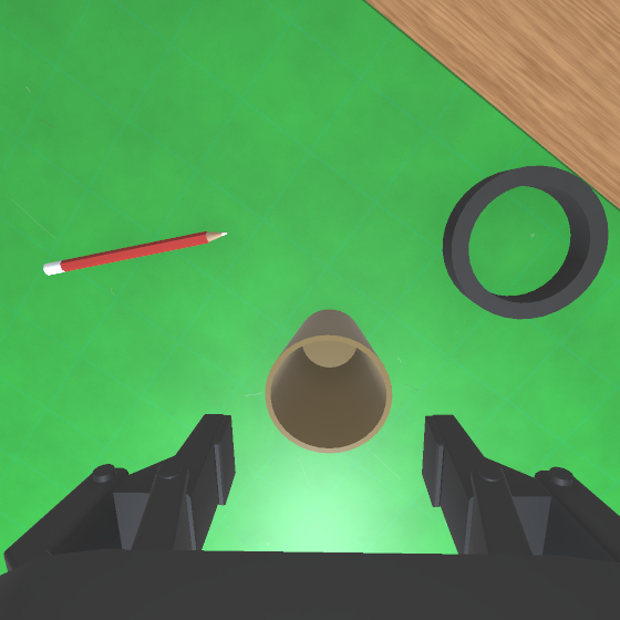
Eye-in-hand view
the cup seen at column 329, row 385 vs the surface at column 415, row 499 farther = surface at column 415, row 499
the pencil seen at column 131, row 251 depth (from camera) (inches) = 12.3
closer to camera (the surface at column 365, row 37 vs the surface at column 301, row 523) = surface at column 365, row 37
